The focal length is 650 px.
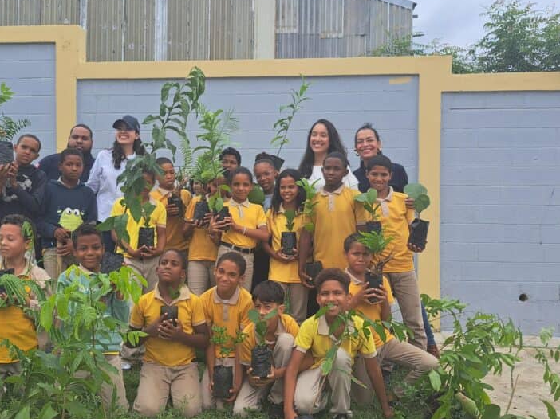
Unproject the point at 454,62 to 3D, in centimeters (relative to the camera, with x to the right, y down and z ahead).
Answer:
(261, -221, 1005)

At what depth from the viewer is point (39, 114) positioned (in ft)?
22.8

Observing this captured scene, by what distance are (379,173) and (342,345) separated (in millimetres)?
1262

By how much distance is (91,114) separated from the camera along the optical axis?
692cm

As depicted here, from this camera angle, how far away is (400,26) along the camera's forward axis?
423 inches

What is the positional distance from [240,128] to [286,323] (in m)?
3.46

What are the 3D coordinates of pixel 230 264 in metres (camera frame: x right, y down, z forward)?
(-0.29, 0.32, 3.86)

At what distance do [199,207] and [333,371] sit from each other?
1412 millimetres

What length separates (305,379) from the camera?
3663 mm

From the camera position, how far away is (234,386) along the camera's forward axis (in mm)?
3822

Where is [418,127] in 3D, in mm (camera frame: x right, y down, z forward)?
(1400, -830, 6765)

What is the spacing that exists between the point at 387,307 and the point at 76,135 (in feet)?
9.22

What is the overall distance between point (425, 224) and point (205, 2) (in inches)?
305

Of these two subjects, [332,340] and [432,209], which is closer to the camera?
[332,340]

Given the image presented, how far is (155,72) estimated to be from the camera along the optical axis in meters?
6.87

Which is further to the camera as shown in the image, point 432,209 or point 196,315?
point 432,209

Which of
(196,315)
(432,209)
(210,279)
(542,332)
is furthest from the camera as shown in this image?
(432,209)

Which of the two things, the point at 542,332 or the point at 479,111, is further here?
the point at 479,111

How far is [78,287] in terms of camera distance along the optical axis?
2.67 m

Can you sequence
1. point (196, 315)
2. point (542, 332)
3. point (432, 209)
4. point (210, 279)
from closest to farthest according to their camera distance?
point (542, 332)
point (196, 315)
point (210, 279)
point (432, 209)

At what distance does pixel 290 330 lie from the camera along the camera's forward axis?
3.89 meters

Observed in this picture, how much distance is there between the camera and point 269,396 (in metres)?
3.90

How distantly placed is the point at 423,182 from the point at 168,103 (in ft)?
9.59
